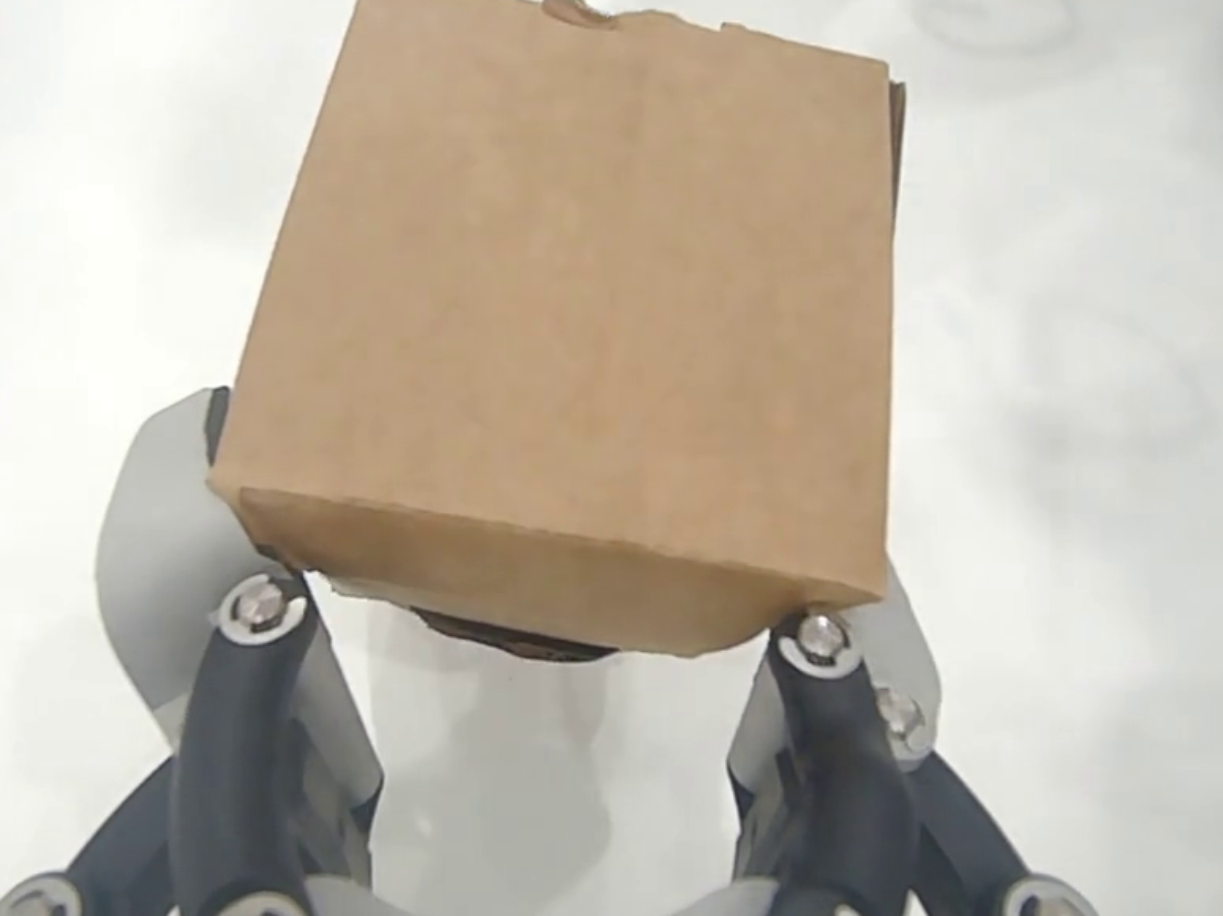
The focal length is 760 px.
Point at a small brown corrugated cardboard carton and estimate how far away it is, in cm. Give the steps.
Position in the image: (563, 370)
Edge pixels: (269, 270), (888, 372)
Apparent span = sqrt((888 - 269)^2 + (372 - 270)^2) = 627 px
True span ≈ 8.1 cm
Depth = focal length * true span / apparent span = 760 * 8.1 / 627 = 9.8 cm
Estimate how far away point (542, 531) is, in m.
0.09
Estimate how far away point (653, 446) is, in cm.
8.9
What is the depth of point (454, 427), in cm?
8.9
